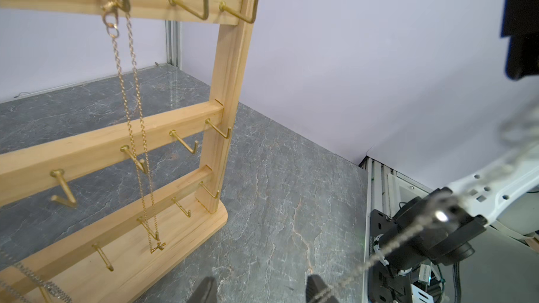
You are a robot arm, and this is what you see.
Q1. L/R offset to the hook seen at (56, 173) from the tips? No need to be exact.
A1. 13 cm left or so.

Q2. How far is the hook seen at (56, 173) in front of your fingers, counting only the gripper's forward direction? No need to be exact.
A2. Estimated 5 cm.

